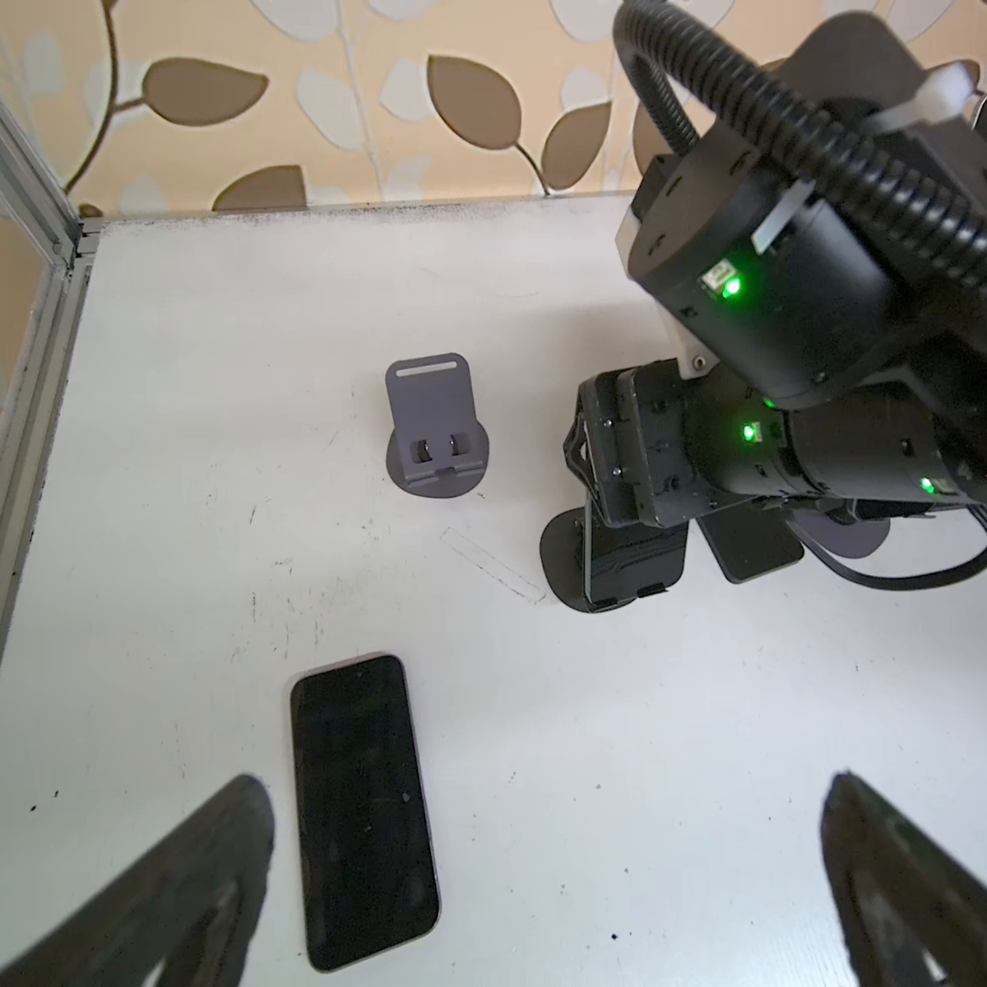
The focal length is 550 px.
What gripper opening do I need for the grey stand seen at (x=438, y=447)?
Roughly 0.062 m.
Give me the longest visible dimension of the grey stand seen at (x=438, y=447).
Roughly 0.110 m.
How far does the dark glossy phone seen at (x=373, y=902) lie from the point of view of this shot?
Roughly 0.304 m.
